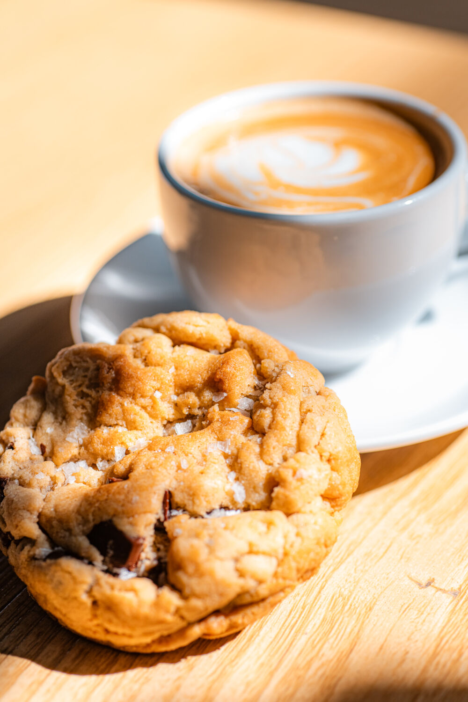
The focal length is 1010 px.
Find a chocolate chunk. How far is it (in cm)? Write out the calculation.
Location: (116, 544)
Edges: (92, 528), (137, 561)
Apparent size = sqrt((137 - 92)^2 + (561 - 528)^2) = 56 px
True size ≈ 1.3 cm
Depth = focal length * true size / apparent size = 1010 * 1.3 / 56 = 23.4 cm
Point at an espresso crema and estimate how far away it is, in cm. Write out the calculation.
Location: (306, 157)
Edges: (173, 161), (432, 154)
Apparent size = sqrt((432 - 173)^2 + (161 - 154)^2) = 259 px
True size ≈ 8.6 cm
Depth = focal length * true size / apparent size = 1010 * 8.6 / 259 = 33.5 cm
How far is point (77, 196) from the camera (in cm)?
43.8
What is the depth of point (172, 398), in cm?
26.2
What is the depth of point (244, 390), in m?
0.257
